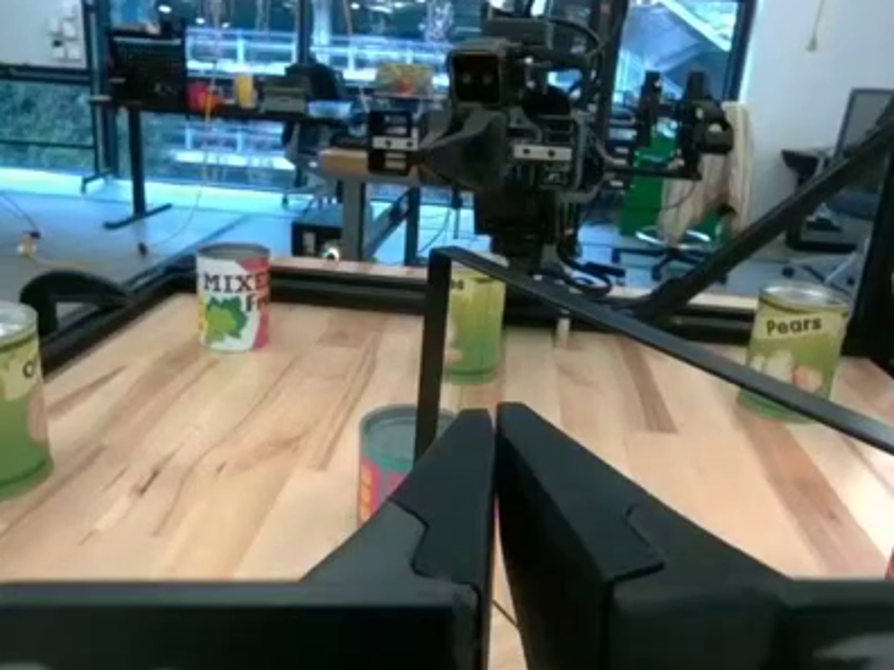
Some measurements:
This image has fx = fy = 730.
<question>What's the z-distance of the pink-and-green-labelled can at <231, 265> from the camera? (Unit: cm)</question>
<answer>The depth is 63.7 cm.</answer>
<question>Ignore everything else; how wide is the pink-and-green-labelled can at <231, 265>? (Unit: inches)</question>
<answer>About 2.3 in across.</answer>
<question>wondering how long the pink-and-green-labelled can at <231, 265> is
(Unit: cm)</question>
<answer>Approximately 9.5 cm.</answer>
